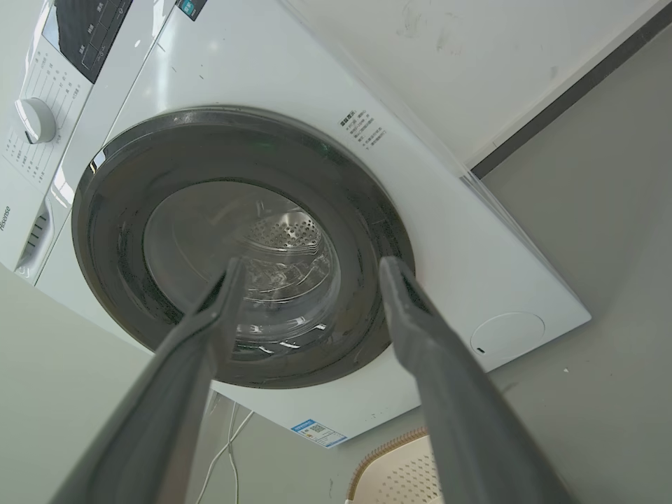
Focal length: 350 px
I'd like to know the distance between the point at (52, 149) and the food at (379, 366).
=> not in view
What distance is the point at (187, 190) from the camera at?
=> 45.7 cm
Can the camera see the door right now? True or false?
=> true
